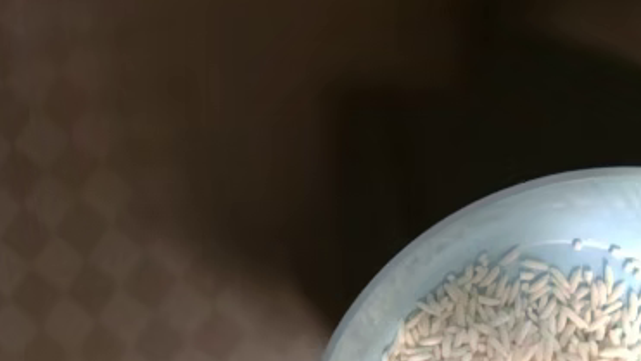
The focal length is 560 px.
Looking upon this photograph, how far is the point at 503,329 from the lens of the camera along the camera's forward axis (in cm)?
13.3

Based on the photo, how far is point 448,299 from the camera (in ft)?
0.456

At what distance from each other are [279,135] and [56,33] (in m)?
0.070

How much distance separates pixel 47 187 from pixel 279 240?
0.226 ft

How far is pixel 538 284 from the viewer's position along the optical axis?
0.446 feet

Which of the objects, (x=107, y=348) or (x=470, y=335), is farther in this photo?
(x=107, y=348)

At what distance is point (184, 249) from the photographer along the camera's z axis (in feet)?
0.519

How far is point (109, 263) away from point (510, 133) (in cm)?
11.6

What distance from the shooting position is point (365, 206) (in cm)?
15.0

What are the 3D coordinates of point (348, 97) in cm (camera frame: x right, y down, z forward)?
(0.8, -2.2, 15.1)

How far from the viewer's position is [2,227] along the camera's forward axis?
0.550 feet

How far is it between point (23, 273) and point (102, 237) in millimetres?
27

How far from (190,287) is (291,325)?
30 millimetres

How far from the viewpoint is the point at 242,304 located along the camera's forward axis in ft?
0.507

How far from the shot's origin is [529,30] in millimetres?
143

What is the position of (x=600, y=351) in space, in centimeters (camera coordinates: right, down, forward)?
(6.8, 4.1, 12.9)

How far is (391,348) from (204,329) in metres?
0.053

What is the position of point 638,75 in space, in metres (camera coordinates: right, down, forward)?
(0.081, -0.027, 0.138)

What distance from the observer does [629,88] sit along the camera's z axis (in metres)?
0.138

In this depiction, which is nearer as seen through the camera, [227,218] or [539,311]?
[539,311]

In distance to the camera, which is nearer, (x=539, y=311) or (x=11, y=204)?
(x=539, y=311)
